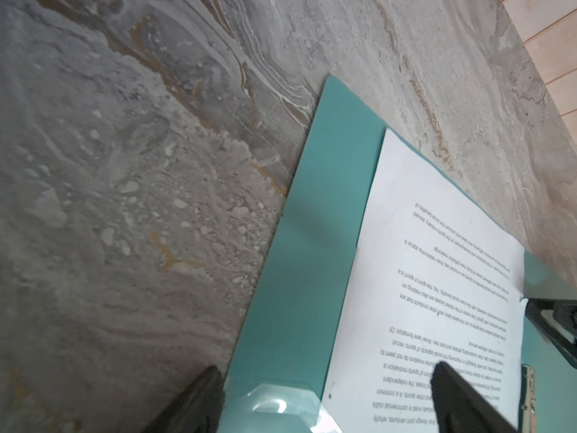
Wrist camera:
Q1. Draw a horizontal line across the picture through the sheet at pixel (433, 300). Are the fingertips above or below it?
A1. below

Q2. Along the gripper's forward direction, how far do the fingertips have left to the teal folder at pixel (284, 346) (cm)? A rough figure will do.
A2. roughly 2 centimeters

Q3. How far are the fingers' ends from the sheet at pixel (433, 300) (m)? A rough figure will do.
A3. roughly 0.11 meters

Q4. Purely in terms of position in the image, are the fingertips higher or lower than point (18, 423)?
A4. higher

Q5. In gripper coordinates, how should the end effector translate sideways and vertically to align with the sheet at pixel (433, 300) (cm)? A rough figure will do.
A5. 8 centimeters to the right, then 3 centimeters down

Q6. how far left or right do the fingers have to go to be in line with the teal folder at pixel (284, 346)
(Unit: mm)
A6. 17 millimeters to the left

